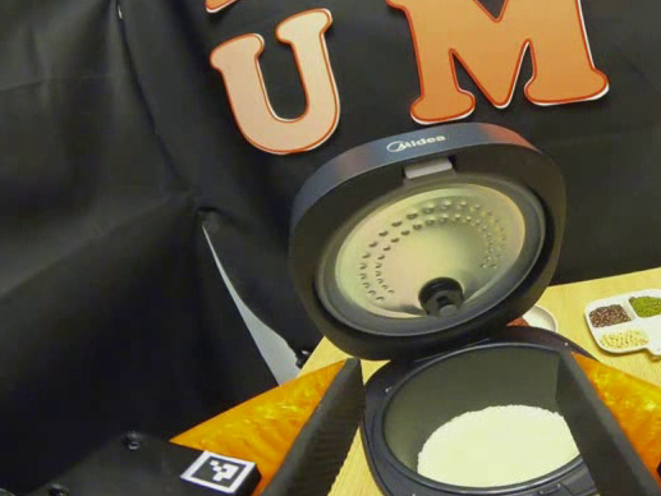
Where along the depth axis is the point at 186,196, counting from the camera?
40.1 inches
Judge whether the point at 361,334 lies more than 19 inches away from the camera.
no
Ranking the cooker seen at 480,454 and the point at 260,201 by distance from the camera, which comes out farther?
the point at 260,201
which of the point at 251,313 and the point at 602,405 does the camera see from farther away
the point at 251,313
